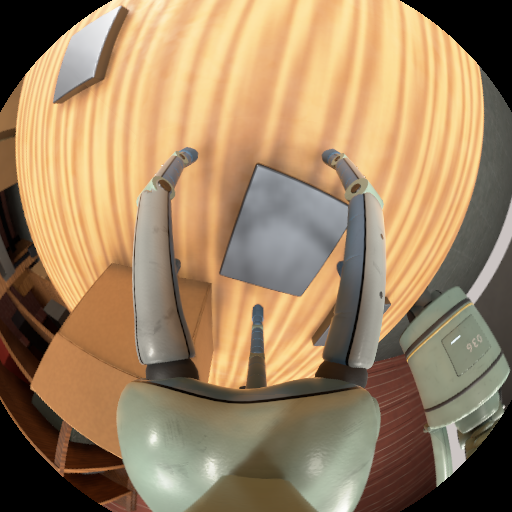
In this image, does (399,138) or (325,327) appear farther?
(325,327)

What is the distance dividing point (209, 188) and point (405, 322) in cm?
286.5

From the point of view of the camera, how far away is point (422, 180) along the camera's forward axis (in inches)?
5.62

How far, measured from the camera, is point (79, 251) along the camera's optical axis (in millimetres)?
215

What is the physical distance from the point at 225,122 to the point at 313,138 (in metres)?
0.09

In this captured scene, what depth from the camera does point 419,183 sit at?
14.6 cm

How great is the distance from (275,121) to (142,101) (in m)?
0.14

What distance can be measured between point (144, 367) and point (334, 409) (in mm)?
176

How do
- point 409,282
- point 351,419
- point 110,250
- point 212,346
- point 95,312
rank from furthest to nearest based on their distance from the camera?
point 212,346
point 409,282
point 110,250
point 95,312
point 351,419

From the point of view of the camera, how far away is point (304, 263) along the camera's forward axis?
0.19 metres

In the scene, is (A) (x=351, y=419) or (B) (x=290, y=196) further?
(B) (x=290, y=196)

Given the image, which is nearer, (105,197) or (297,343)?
(105,197)

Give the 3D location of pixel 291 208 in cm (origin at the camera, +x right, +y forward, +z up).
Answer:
(3.3, 15.7, 4.4)

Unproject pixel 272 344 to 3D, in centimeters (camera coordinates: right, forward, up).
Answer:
(3.4, 33.3, -18.3)

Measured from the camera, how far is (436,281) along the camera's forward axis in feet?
4.36

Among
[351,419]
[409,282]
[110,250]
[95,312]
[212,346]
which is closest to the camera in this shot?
[351,419]

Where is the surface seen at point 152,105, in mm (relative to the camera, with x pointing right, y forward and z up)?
(-107, 113, 155)

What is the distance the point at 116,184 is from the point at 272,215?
0.20m

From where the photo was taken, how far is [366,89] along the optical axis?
0.319 ft

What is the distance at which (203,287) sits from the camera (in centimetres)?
22.8

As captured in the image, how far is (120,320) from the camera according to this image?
15.3 cm

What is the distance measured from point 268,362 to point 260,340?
0.955 ft

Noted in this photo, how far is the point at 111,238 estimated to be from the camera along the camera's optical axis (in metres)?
0.20
